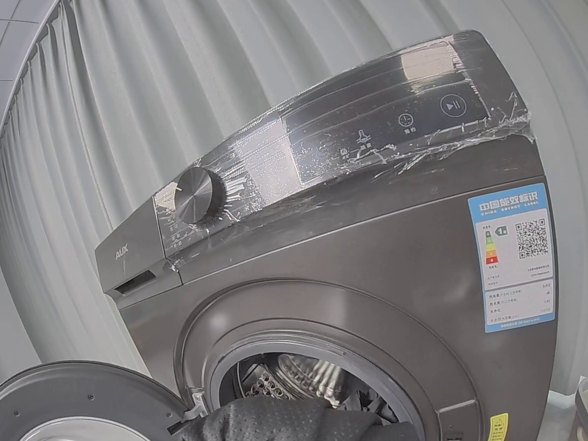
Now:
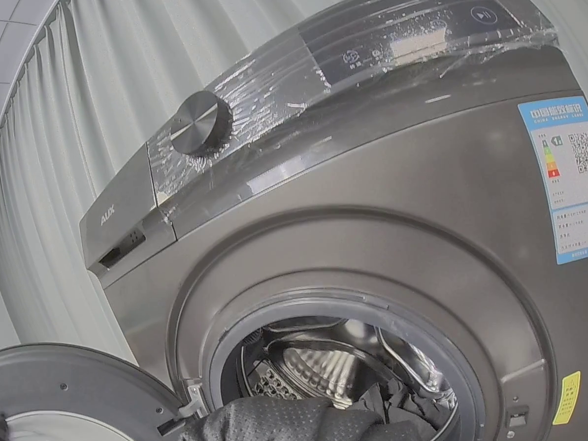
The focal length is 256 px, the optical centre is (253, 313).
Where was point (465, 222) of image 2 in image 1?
[406, 297]
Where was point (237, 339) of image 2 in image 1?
[231, 363]
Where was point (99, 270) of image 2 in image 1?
[115, 295]
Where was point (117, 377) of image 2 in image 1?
[135, 388]
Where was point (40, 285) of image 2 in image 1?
[48, 280]
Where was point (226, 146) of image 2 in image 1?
[220, 217]
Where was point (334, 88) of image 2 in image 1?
[305, 184]
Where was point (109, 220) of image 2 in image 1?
[123, 256]
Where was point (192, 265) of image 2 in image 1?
[195, 305]
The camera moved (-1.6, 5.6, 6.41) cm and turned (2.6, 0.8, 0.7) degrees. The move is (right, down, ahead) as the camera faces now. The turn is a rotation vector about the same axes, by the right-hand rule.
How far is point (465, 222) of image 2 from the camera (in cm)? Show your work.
Same point in image 1: (406, 297)
Lens distortion: too large to triangulate
Estimated depth ≈ 13.8 cm
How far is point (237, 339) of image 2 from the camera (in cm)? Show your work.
Same point in image 1: (231, 363)
Lens distortion: small
Without the rotation = (231, 363) rotated by (-2.6, -0.8, -0.7) degrees = (228, 376)
Parallax in y = 376 - 339 = 37 px
Pixels from centre = 376 - 313 = 63 px
Depth = (focal length * move down - pixels from centre * move ahead) / parallax = (256 * 5.6 - 63 * 6.41) / 37 = (1433.6 - 403.83) / 37 = 1029.77 / 37 = 27.8 cm
